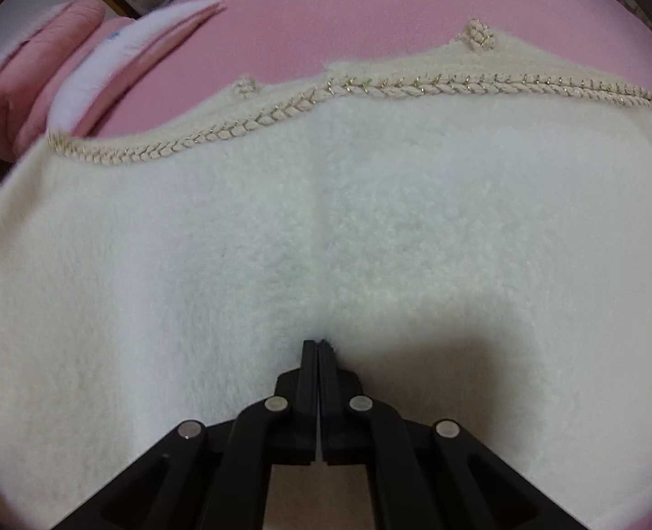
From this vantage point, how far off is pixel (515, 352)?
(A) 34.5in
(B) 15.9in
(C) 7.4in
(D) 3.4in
(D)
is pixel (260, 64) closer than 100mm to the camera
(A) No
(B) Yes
(A)
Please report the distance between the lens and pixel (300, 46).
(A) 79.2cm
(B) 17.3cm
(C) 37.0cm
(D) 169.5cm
(B)
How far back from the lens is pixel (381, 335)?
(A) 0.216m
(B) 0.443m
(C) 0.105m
(C)
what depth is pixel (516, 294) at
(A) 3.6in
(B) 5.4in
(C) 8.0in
(A)
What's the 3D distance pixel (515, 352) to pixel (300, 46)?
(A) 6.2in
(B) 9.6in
(B)
